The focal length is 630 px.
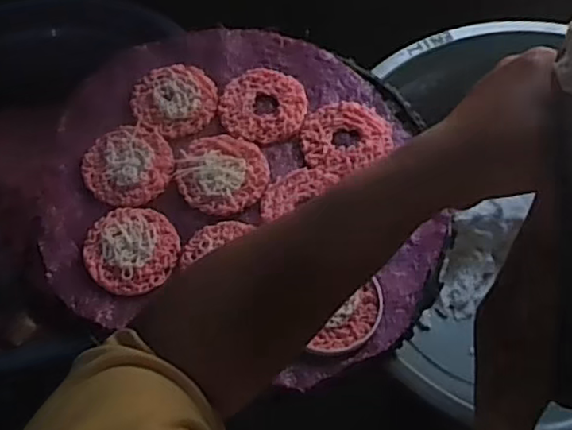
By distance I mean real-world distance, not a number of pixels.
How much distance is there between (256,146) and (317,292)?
0.865 feet

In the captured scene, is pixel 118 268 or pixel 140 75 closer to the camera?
pixel 118 268

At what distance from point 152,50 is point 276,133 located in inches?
6.17

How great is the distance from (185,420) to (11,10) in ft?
2.43

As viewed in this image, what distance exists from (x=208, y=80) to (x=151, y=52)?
66 mm

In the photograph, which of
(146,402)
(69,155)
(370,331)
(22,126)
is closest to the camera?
(146,402)

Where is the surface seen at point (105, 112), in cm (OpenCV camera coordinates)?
(-17.0, -9.7, 58.2)

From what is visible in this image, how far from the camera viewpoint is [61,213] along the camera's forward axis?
53.5 cm

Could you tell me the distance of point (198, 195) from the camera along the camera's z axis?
21.53 inches

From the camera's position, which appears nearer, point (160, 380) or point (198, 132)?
point (160, 380)

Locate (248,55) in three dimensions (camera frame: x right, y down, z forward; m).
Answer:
(-0.038, -0.159, 0.625)

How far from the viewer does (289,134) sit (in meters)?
0.58

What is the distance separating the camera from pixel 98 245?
0.52 m

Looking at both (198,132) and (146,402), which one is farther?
(198,132)

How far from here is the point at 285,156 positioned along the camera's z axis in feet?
1.87

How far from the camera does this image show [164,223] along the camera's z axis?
0.54 m

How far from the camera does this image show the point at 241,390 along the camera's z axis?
1.090 feet

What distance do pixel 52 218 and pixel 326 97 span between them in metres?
0.28

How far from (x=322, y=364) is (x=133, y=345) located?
0.627ft

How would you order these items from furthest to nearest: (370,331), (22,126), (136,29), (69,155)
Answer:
(22,126), (136,29), (69,155), (370,331)

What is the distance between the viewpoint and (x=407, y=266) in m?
0.52

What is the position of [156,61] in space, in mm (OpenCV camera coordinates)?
(-127, -151, 614)

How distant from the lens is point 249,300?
0.31 meters
